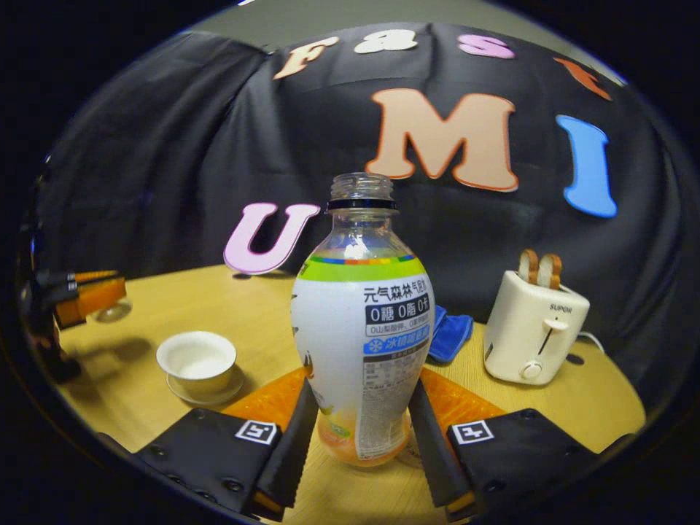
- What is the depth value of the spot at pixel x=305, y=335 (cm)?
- ~8 centimetres
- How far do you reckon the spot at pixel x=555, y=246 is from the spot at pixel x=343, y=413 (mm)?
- ~637 millimetres
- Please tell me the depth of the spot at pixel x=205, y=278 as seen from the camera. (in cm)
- ~61 centimetres
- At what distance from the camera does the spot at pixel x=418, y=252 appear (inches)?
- ~25 inches
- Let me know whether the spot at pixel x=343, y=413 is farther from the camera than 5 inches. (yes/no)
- no
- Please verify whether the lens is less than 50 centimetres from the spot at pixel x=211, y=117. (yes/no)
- no
